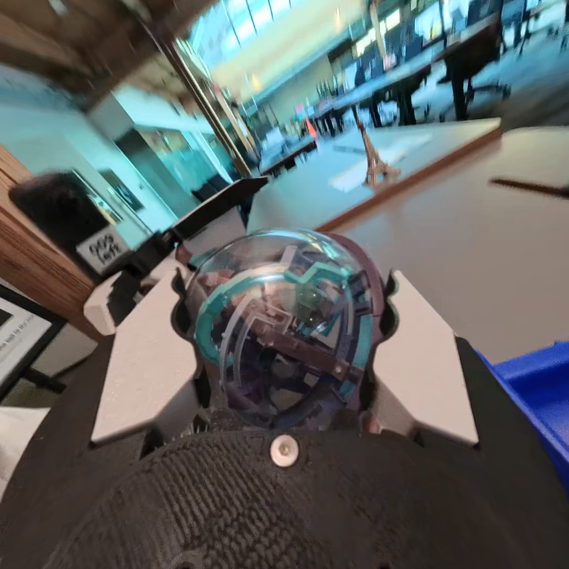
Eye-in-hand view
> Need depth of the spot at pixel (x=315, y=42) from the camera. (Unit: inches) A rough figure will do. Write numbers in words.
one hundred ninety-four inches
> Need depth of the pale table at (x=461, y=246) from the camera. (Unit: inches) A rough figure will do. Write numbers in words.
fifteen inches
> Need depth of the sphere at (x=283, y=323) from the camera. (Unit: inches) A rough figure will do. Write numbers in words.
five inches
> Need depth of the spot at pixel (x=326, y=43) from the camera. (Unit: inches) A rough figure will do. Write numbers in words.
one hundred ninety-six inches
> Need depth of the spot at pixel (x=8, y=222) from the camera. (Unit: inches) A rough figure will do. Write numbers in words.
twenty-two inches
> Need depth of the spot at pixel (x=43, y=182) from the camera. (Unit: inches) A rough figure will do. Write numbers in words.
seven inches
